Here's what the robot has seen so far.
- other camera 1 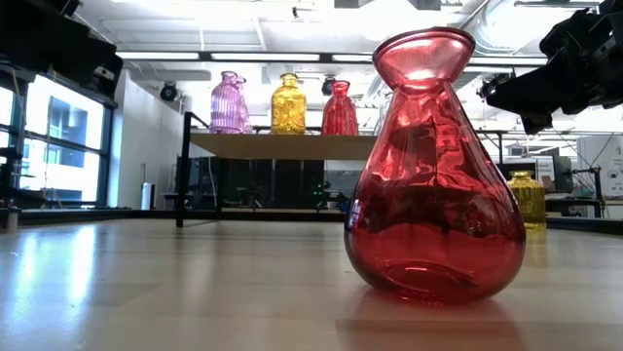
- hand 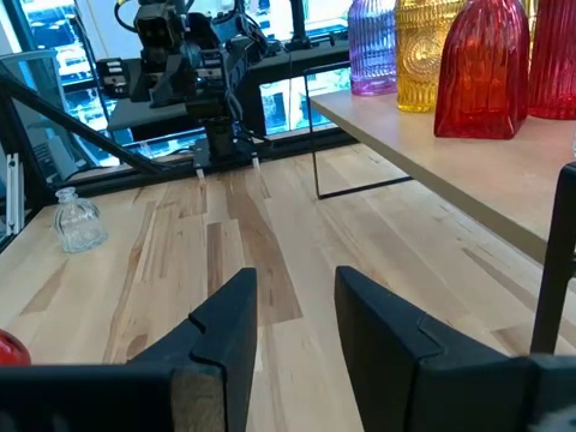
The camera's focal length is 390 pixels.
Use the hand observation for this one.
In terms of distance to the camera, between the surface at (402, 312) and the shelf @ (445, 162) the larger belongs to the shelf @ (445, 162).
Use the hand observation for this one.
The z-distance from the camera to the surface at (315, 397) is 27.9 cm.
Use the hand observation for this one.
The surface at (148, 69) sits 52.8 cm from the camera.
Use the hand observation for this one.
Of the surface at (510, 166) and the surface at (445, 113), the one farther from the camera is the surface at (445, 113).
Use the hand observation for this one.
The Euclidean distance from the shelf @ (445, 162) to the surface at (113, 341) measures 32.0 cm.
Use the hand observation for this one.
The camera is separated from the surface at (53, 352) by 34.9 cm.
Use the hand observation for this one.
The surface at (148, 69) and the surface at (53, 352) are 37.9 cm apart.
